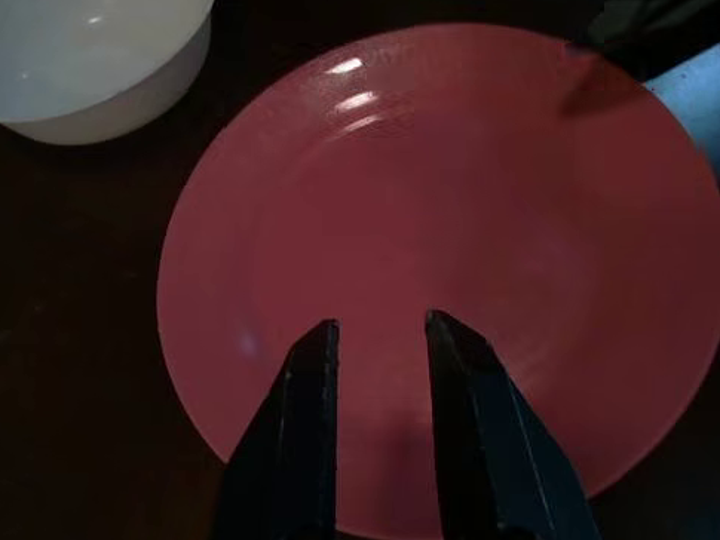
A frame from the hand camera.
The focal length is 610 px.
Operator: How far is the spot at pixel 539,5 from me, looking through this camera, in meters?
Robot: About 0.309 m.
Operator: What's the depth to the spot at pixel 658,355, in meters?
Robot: Its depth is about 0.202 m.
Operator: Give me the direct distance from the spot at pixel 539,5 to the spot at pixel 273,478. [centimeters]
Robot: Looks like 30.4 cm.
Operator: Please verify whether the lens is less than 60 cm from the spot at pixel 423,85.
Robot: Yes.
